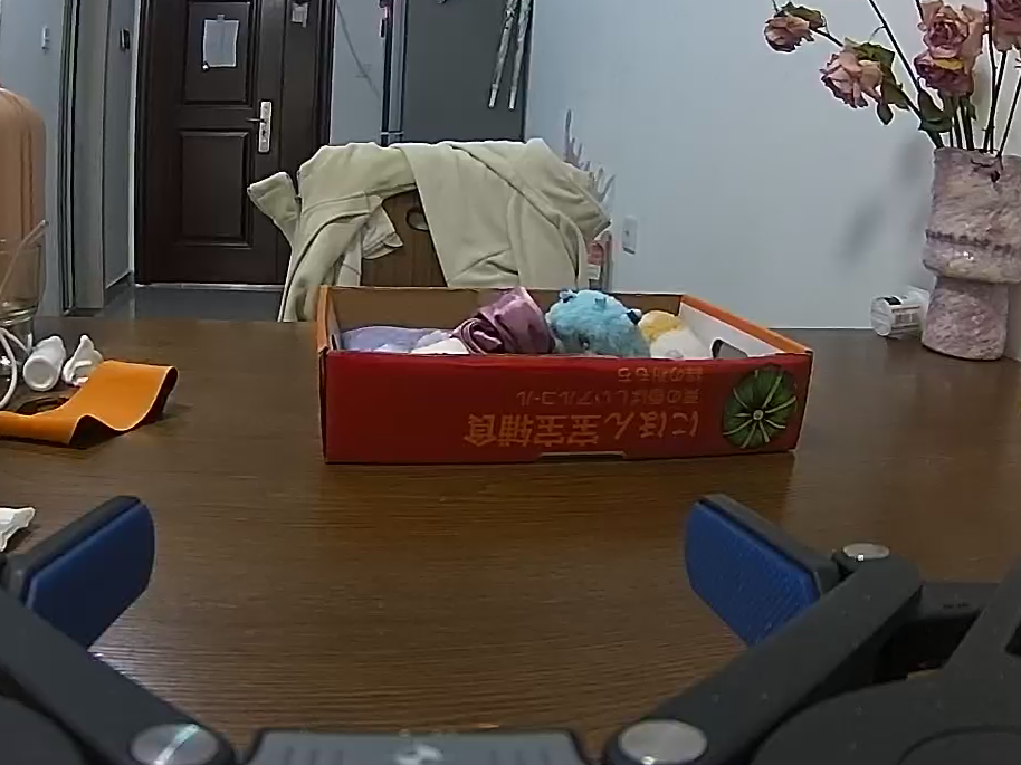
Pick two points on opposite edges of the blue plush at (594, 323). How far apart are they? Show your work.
Real size ≈ 6.1 cm
Endpoints: (547, 320), (636, 326)
Size in the image = sqrt((636 - 547)^2 + (326 - 320)^2) = 89 px
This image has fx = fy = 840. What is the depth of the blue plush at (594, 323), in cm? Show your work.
Distance from the camera = focal length * real size / size in the image = 840 * 6.1 / 89 = 57.6 cm
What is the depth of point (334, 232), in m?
1.369
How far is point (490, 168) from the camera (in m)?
1.423
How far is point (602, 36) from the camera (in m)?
2.406
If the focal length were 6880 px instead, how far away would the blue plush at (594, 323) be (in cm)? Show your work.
Distance from the camera = focal length * real size / size in the image = 6880 * 6.1 / 89 = 471.6 cm
